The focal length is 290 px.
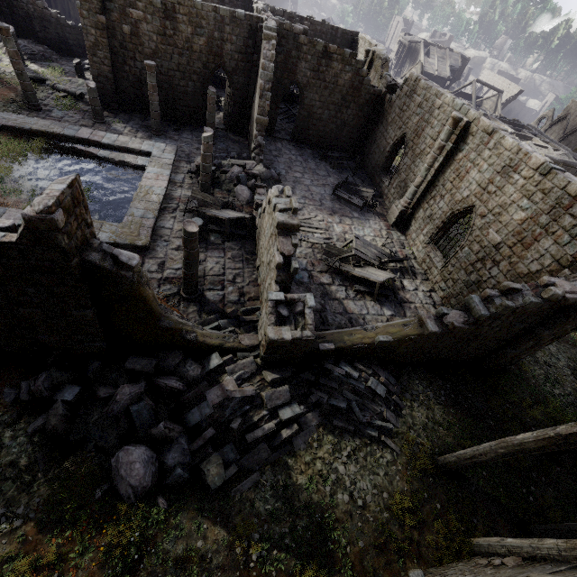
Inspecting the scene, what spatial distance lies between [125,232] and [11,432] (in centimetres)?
794

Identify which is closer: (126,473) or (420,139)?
(126,473)

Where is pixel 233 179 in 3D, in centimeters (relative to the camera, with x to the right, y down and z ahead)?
(-326, -638, 1694)

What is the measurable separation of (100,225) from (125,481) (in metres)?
9.99

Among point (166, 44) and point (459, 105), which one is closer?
point (459, 105)

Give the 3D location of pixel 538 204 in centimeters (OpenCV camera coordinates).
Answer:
(935, -315, 1078)

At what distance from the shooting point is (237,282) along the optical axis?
488 inches

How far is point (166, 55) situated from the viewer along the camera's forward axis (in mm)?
18641

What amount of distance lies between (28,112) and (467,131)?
81.0 ft

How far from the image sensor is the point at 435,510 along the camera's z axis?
8156mm

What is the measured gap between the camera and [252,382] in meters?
8.69

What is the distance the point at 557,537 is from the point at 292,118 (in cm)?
3031

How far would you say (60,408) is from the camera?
703cm

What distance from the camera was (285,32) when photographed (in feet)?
60.8

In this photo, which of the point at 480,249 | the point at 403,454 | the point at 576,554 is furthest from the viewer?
the point at 480,249

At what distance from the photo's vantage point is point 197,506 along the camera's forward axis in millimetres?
6887

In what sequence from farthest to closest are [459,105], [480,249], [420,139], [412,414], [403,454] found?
[420,139], [459,105], [480,249], [412,414], [403,454]

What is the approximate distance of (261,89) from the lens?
1641 cm

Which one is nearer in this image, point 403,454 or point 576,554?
point 576,554

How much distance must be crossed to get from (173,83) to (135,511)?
2370 cm

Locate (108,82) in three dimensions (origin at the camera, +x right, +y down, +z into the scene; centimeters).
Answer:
(-1189, -1362, 1908)

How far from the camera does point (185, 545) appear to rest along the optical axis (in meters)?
6.35

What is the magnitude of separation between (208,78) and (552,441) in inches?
986
